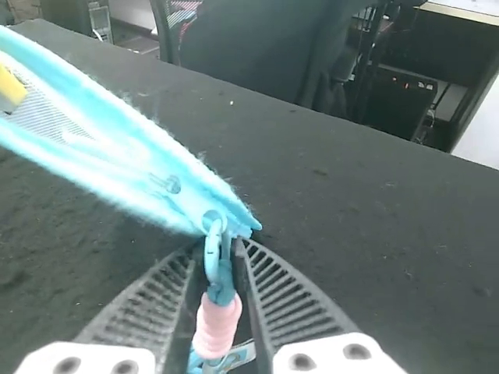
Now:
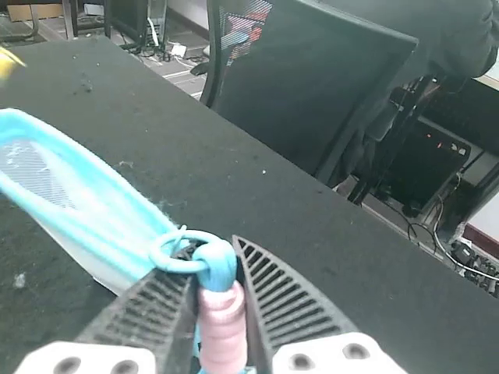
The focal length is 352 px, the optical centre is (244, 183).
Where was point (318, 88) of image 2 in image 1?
[272, 29]
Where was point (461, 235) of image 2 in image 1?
hidden
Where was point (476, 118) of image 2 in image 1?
[436, 51]
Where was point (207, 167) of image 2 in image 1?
[169, 107]
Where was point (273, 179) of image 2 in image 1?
[242, 107]
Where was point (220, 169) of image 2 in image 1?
[184, 107]
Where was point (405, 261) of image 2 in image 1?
[394, 155]
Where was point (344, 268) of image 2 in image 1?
[333, 169]
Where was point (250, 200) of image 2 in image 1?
[222, 128]
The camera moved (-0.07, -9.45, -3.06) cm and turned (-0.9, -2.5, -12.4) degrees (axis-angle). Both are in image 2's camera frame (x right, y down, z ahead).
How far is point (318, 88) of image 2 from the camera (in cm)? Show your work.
Same point in image 1: (272, 29)
Lens distortion: small
Without the rotation = (272, 29) rotated by (0.9, 2.5, 12.4) degrees = (321, 33)
Shift in y = 33 − 88 = -55 px
Pixels from centre = 33 − 183 = -150 px
Depth = (focal length × move down − pixels from centre × move ahead) / shift = (352 × (-9.45) − (-150) × (-3.06)) / (-55) = (-3326.4 − 459) / (-55) = -3785.4 / (-55) = 68.8 cm
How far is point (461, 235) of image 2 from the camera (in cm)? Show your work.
Same point in image 1: hidden, so can't triangulate
Depth by eye ≈ 146.5 cm
